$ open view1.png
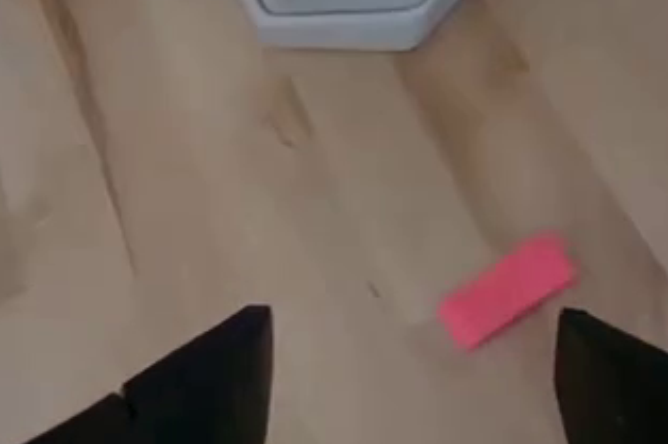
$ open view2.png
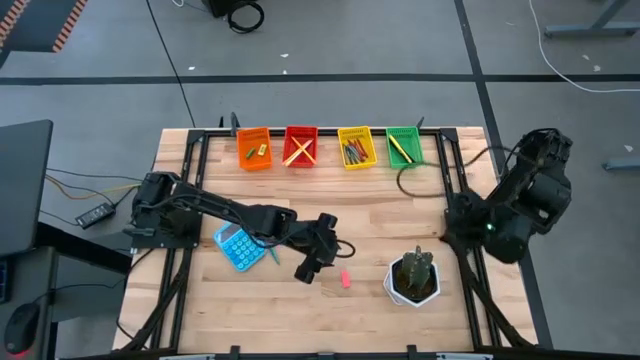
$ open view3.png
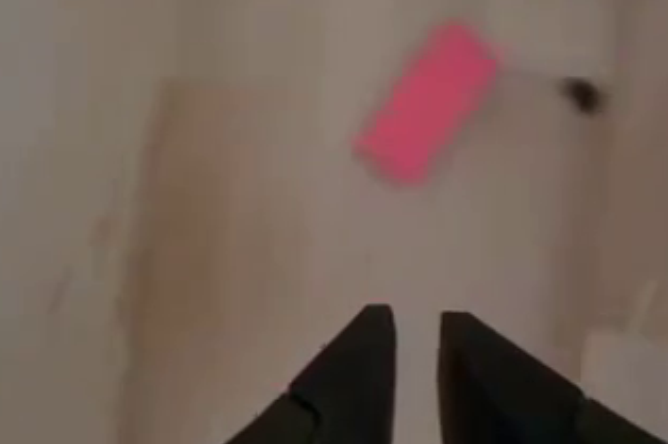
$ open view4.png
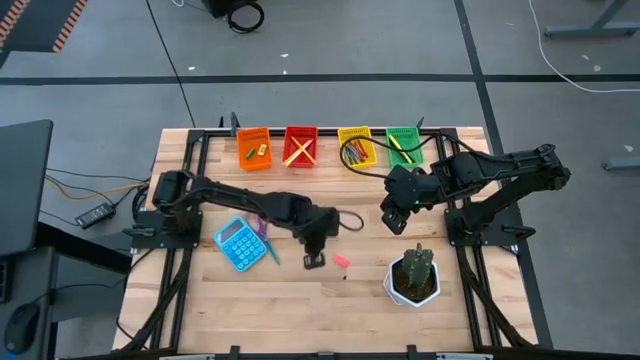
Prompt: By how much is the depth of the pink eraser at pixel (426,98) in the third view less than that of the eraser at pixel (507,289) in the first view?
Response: 4.5 centimetres

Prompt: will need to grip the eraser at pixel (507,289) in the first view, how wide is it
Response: 2.2 centimetres

